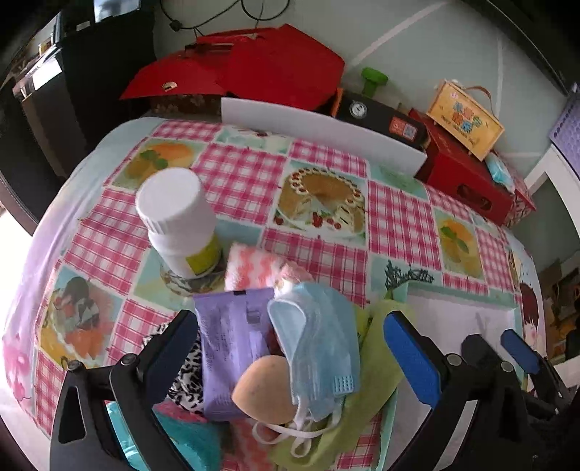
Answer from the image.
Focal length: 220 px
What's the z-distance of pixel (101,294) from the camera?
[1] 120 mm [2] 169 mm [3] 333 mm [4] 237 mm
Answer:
2
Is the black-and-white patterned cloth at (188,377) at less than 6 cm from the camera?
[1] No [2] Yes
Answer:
1
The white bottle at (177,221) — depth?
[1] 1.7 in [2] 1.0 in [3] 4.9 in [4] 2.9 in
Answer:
3
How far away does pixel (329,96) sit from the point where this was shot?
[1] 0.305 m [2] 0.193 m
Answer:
1
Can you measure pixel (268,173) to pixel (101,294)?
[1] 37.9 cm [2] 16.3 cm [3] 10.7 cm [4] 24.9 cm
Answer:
4
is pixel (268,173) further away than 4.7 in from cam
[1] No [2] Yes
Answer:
2
